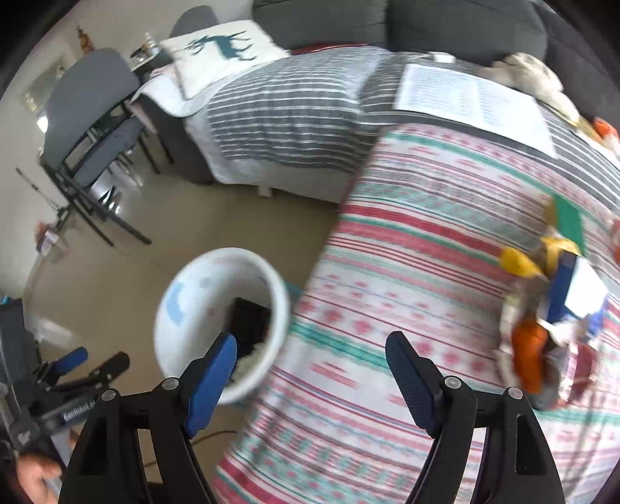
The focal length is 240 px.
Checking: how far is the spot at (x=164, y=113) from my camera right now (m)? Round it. 0.53 m
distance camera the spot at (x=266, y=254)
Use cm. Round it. 66 cm
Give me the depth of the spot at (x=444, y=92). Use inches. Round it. 11 in
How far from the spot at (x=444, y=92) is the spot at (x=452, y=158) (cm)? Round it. 17 cm
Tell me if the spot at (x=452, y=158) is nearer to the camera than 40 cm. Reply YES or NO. YES
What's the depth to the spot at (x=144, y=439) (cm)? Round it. 47 cm
